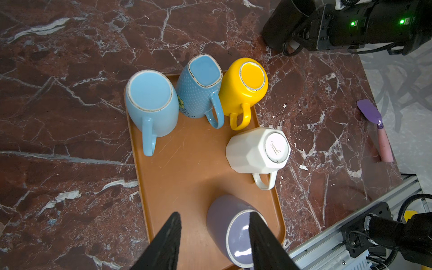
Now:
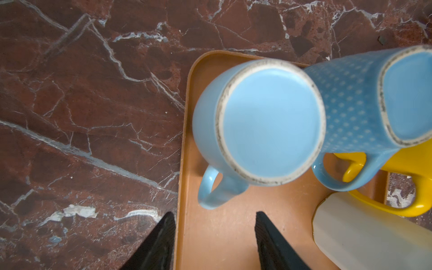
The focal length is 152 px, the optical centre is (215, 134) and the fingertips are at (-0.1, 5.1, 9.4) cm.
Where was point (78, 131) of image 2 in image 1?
[58, 143]
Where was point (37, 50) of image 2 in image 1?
[21, 102]
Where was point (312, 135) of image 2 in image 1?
[168, 91]
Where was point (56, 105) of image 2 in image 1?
[39, 132]
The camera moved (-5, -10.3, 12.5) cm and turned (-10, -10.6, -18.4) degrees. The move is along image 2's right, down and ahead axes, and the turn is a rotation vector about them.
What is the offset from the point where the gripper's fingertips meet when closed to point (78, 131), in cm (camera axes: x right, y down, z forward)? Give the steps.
In image 1: (58, 143)
Lens distortion: small
With the camera's turn undone = (58, 143) rotated by (10, 10.6, 18.4) degrees = (112, 77)
Shift in y = 77 - 131 = -54 px
Pixels from centre = 77 - 134 = -57 px
Depth = (focal length * move down - pixels from centre * move ahead) / shift = (152 * (-10.3) - (-57) * 12.5) / (-54) = (-1565.6 - (-712.5)) / (-54) = -853.1 / (-54) = 15.8 cm
Right of the camera = (x - centre x) * depth / focal length = (78 - 215) * 15.8 / 152 = -14.2 cm
Down from the camera = (y - centre y) * depth / focal length = (131 - 134) * 15.8 / 152 = -0.3 cm
From the fingertips = (right, down, depth) - fingertips = (-14.2, -0.3, 15.8) - (-0.1, 5.1, 9.4) = (-14.1, -5.4, 6.4) cm
If I closed now, would that point be between the fingertips? no
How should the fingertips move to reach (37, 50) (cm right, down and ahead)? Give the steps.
In image 1: (21, 102)
Lens distortion: small
With the camera's turn undone = (21, 102) rotated by (10, 10.6, 18.4) degrees = (90, 31)
Shift in x = 90 - 37 = 53 px
Pixels from centre = 90 - 215 = -125 px
Depth = (focal length * move right - pixels from centre * move ahead) / shift = (152 * (-5) - (-125) * 12.5) / 53 = (-760 - (-1562.5)) / 53 = 802.5 / 53 = 15.1 cm
Right of the camera ≈ -17.7 cm
Down from the camera ≈ -7.9 cm
From the fingertips = (right, down, depth) - fingertips = (-17.7, -7.9, 15.1) - (-0.1, 5.1, 9.4) = (-17.6, -13.0, 5.7) cm
If I closed now, would that point be between the fingertips? no
